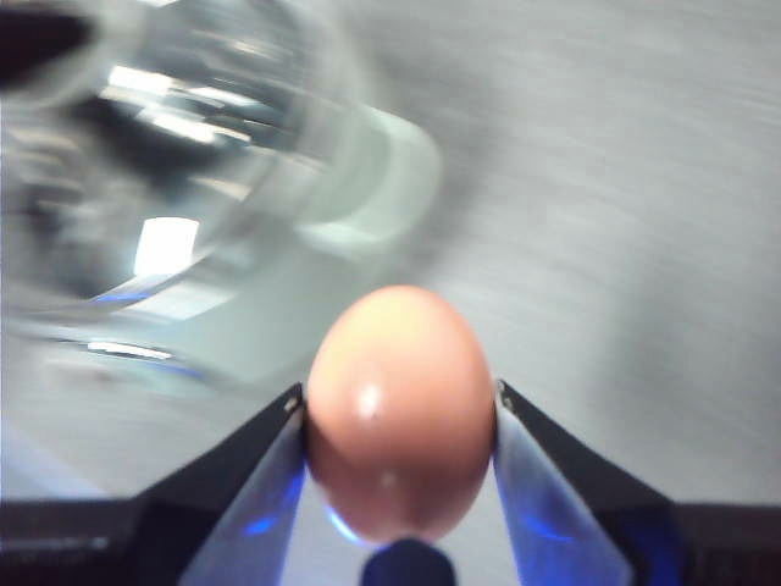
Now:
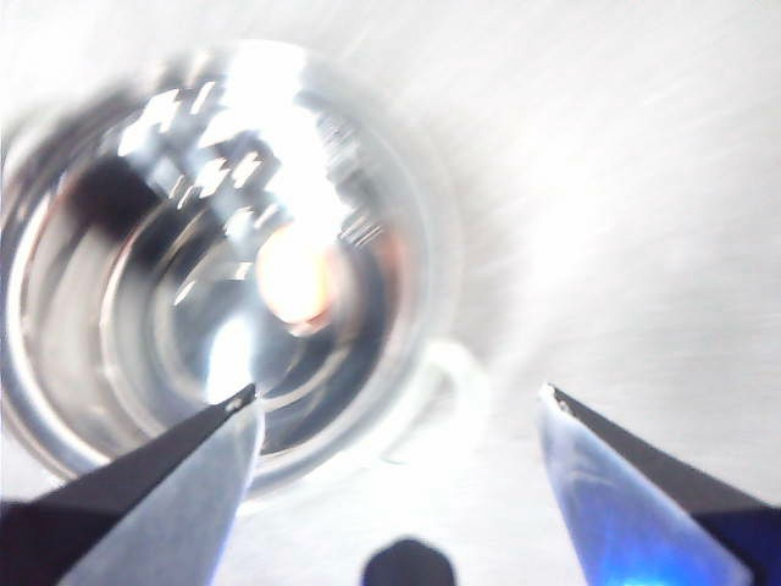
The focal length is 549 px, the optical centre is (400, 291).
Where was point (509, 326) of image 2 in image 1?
[499, 180]
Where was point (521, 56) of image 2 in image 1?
out of view
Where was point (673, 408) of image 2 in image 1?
[697, 201]
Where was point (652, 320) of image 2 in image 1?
[648, 129]
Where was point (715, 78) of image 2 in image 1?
out of view
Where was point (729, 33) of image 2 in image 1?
out of view
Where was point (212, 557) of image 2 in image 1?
on the gripper
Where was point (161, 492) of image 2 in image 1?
on the gripper
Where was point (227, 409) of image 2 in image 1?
on the gripper
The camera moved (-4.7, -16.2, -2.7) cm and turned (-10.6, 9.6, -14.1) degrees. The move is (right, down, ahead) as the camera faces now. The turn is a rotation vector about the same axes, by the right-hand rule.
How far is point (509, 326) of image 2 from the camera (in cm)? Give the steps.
In image 1: (499, 180)
Lens distortion: small
Without the rotation = (499, 180) rotated by (10.6, -9.6, 14.1) degrees = (447, 91)
Parallax in y = 91 − 326 = -235 px
Pixels from centre = 91 − 291 = -200 px
Depth = (focal length × move down − pixels from centre × move ahead) / parallax = (549 × (-16.2) − (-200) × (-2.7)) / (-235) = (-8893.8 − 540) / (-235) = -9433.8 / (-235) = 40.1 cm
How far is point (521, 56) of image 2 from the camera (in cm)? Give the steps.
In image 1: out of view, so can't triangulate
Estimated depth ≈ 45.4 cm
